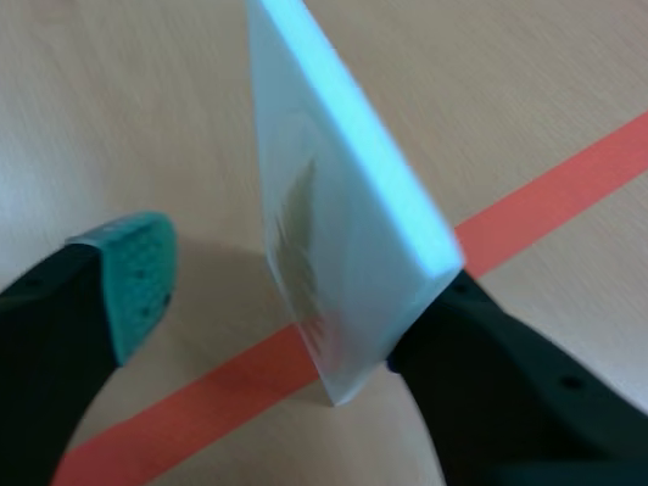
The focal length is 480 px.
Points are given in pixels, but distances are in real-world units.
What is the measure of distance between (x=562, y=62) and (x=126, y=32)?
0.205 m

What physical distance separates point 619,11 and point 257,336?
0.225 meters

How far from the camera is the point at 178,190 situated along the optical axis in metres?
0.188

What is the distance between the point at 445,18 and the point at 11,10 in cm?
21.9

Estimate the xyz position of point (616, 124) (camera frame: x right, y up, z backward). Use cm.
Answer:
(12.2, 4.9, -19.9)

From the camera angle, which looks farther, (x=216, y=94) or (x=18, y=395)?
(x=216, y=94)

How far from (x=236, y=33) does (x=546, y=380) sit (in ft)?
0.669

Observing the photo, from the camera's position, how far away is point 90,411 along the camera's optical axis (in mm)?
155

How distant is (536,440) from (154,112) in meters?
0.188

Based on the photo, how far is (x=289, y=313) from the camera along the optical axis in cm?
16.8

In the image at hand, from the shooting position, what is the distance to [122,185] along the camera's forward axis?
189mm

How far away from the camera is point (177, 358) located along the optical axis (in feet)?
0.532

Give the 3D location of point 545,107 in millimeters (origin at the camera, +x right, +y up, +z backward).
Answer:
(94, 58, -202)

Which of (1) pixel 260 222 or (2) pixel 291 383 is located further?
(1) pixel 260 222

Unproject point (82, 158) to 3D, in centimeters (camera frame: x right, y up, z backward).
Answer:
(-10.2, 3.5, -19.4)

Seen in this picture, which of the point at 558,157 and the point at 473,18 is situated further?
the point at 473,18

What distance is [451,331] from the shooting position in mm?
100

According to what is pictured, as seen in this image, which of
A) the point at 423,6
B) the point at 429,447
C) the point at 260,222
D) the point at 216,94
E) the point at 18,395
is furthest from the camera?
the point at 423,6

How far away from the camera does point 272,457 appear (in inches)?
5.91

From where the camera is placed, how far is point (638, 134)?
0.647 ft

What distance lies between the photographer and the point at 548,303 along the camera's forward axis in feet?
0.554

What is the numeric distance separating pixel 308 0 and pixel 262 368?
177 millimetres

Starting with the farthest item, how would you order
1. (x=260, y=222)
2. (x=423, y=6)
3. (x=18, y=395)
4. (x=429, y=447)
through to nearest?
(x=423, y=6) > (x=260, y=222) > (x=429, y=447) > (x=18, y=395)
